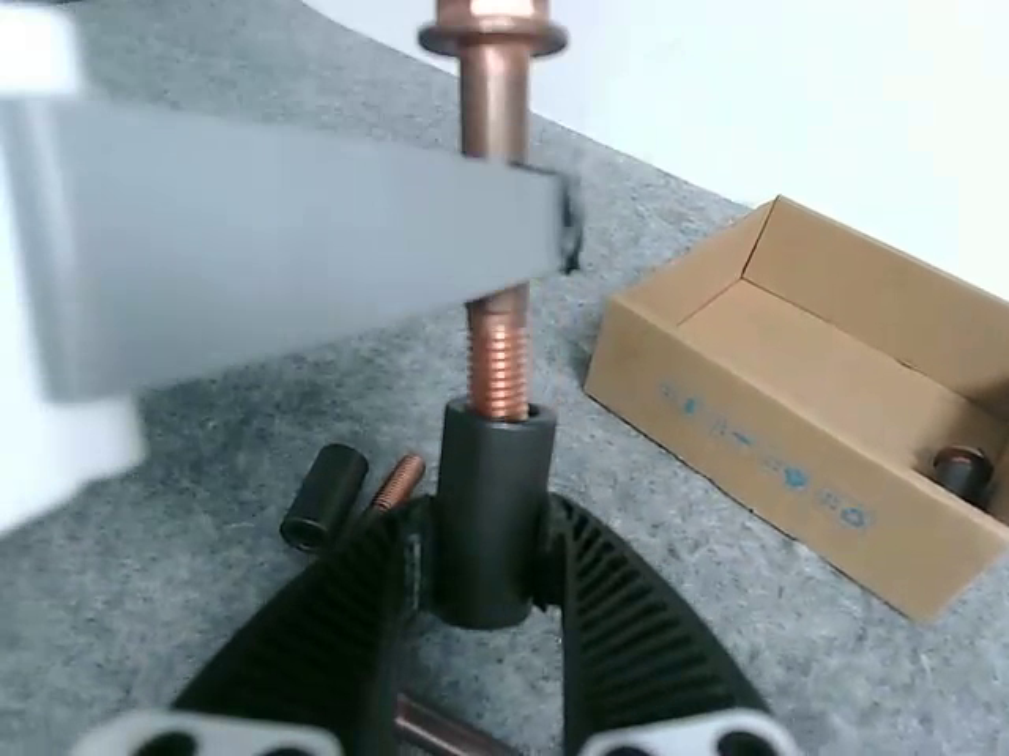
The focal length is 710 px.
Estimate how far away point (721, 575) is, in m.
0.24
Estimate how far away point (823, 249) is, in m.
0.35
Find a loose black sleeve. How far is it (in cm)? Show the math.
Pixel: (323, 493)
Edges: (301, 550), (353, 449)
Span in the image = √((353 − 301)² + (550 − 449)²) = 114 px
Real span ≈ 3.7 cm
Distance = focal length × real span / span in the image = 710 × 3.7 / 114 = 23.0 cm
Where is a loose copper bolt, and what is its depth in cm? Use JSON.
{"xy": [396, 481], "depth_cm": 24.6}
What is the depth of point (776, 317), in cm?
36.7
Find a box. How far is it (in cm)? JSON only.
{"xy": [789, 416], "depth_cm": 24.0}
